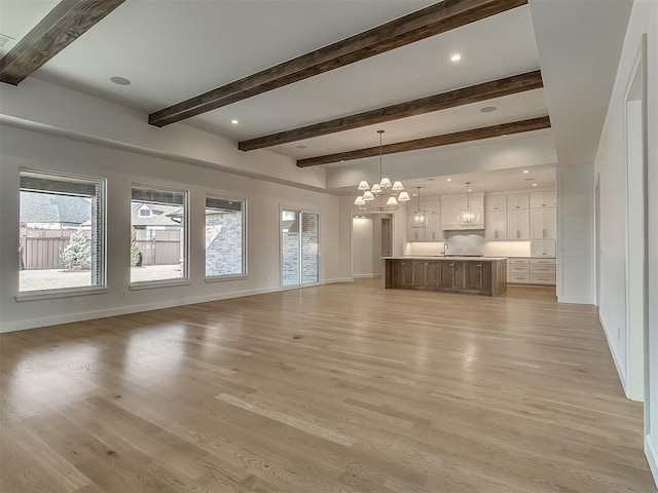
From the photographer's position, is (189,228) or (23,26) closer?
(23,26)

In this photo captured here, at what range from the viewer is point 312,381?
306cm

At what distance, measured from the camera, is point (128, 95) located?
531cm

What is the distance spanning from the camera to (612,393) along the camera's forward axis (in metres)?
2.78

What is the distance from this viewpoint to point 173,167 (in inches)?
276

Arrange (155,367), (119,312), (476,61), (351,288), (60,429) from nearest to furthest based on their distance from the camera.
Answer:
(60,429) → (155,367) → (476,61) → (119,312) → (351,288)

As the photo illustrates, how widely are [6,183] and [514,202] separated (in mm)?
11519

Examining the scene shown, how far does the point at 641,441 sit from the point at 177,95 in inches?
241

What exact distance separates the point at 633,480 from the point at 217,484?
1.99 m

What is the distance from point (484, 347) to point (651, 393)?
2195 millimetres

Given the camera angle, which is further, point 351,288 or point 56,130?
point 351,288

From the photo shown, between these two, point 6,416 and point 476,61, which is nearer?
point 6,416

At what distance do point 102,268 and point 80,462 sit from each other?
482 cm

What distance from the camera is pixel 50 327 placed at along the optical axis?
17.2 ft

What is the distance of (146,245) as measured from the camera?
22.1ft

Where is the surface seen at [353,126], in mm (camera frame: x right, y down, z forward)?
(416, -2062, 6258)

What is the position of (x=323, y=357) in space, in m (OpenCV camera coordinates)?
(-0.06, 1.14, 3.71)

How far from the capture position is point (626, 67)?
9.02 ft

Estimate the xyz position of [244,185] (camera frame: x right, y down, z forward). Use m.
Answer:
(-1.98, -1.43, 8.48)

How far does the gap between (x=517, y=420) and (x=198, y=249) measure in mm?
6577

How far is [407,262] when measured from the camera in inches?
389

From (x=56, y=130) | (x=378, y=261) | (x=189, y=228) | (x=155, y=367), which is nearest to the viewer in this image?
(x=155, y=367)

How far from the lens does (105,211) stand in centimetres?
601
